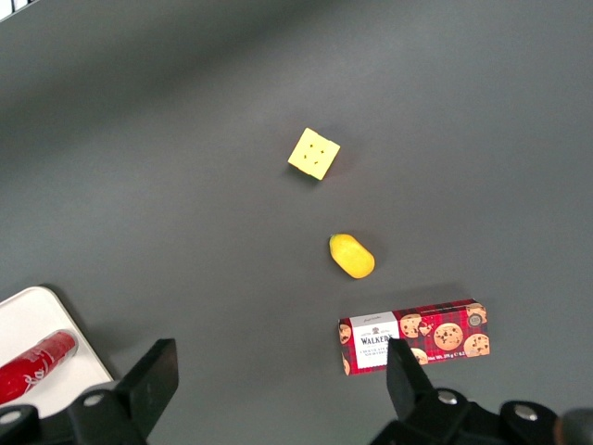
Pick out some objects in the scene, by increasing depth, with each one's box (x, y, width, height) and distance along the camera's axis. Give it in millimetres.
red soda can: [0, 330, 78, 74]; 506 mm
yellow mango: [329, 234, 46, 45]; 555 mm
red cookie box: [338, 299, 152, 76]; 587 mm
white tray: [0, 286, 113, 131]; 608 mm

